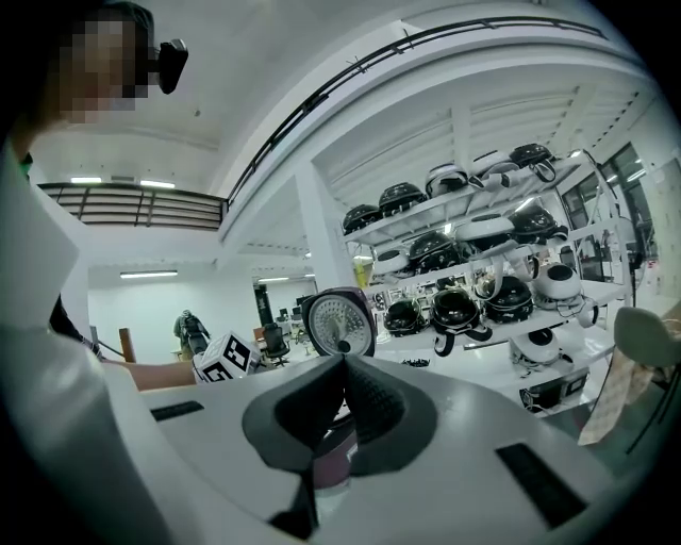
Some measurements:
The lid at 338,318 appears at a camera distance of 0.523m.
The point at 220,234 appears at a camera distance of 2.514m.
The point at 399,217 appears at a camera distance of 0.984m.
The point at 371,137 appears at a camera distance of 1.131m.
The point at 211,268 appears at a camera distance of 3.392m.
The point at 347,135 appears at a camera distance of 1.065m.
